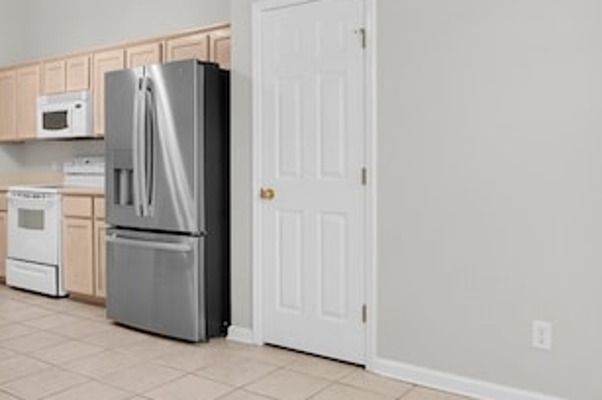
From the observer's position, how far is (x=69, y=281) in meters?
4.94

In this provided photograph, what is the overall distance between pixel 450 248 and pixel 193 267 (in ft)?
5.39

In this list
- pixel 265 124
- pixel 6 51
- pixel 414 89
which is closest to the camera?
pixel 414 89

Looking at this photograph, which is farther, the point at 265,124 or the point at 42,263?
the point at 42,263

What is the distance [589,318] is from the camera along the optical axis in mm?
2658

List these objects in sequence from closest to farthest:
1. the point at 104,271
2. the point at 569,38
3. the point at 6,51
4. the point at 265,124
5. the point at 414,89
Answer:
1. the point at 569,38
2. the point at 414,89
3. the point at 265,124
4. the point at 104,271
5. the point at 6,51

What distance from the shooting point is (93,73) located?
5229 millimetres

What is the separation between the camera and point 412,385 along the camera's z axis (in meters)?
3.15

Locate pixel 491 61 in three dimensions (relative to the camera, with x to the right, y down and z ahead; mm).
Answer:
(922, -677, 2795)

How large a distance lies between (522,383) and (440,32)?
176 cm

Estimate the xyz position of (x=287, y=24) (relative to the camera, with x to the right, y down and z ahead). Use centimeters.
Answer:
(-9, -109, 351)

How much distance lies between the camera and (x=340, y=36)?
329cm

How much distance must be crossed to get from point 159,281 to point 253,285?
648 millimetres

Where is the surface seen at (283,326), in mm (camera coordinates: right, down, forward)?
(-112, 775, 3684)

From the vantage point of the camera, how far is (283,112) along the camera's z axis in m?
3.57

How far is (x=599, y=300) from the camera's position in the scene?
8.63ft

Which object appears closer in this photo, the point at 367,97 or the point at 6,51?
the point at 367,97

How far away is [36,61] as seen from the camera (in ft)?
18.6

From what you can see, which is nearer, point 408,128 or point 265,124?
point 408,128

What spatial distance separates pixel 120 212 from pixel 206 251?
0.77m

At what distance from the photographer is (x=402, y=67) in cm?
307

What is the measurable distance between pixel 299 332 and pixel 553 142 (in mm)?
1847

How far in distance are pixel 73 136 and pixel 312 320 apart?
3.11 metres
